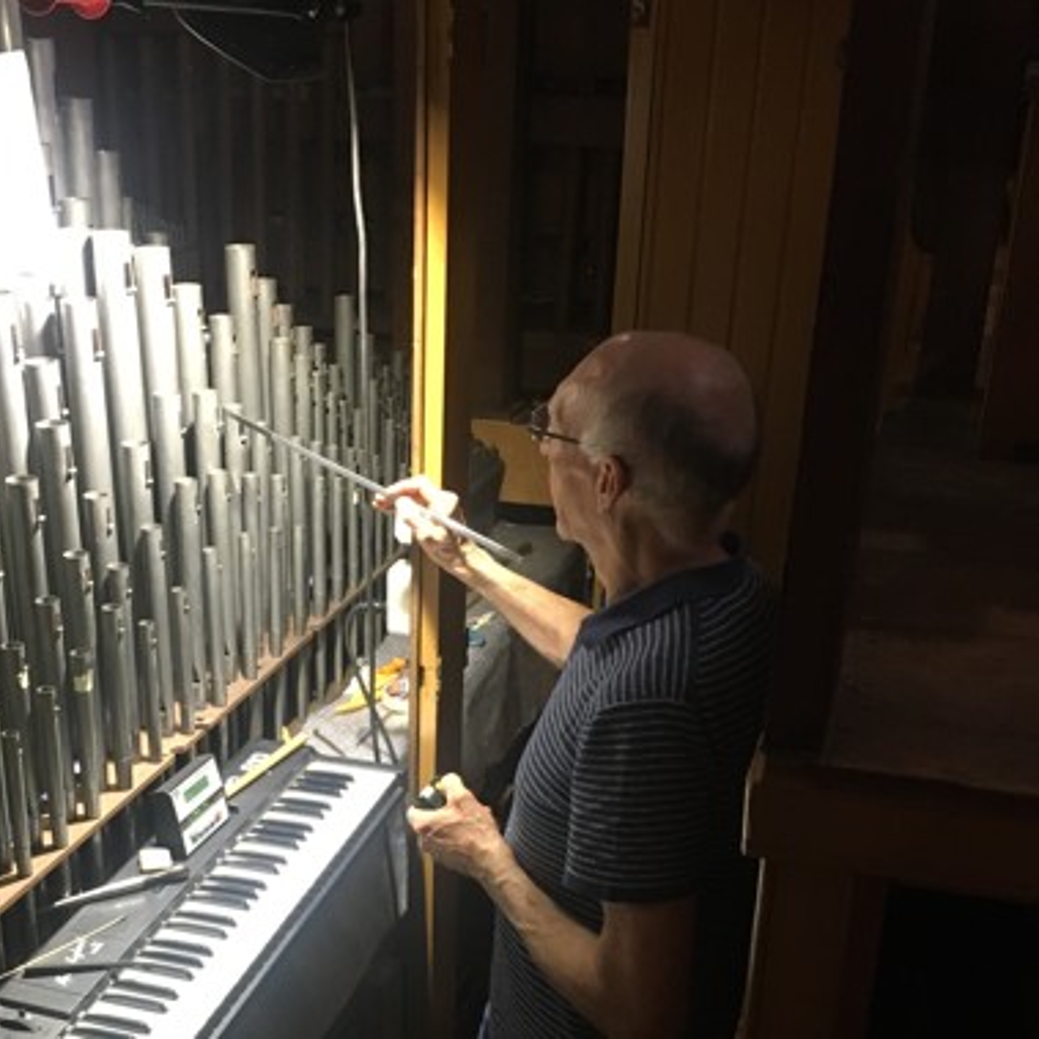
How far away does the metal rod at pixel 376,489 sit from the point where this was shot? Give it in m. -> The photo places the metal rod at pixel 376,489 at a depth of 2.7m.
How far is the point at 834,867 from where the picture was taken? Give it in m. -> The point at 834,867 appears at a camera distance of 1.6m.
farther from camera: the point at 434,664 than the point at 187,193? Answer yes or no. -> No.
Camera distance of the point at 135,546? Give it in m. -> From the viewpoint of this photo, the point at 135,546 is 2.5m away.
how far between the metal rod at pixel 376,489 and the point at 834,867
Give it in m. -> The metal rod at pixel 376,489 and the point at 834,867 sit about 1.2m from each other.
How long would a straight line from the point at 187,193 to the point at 434,664 be? Give it in m. -> The actual distance between the point at 187,193 and the point at 434,664 is close to 1.2m.
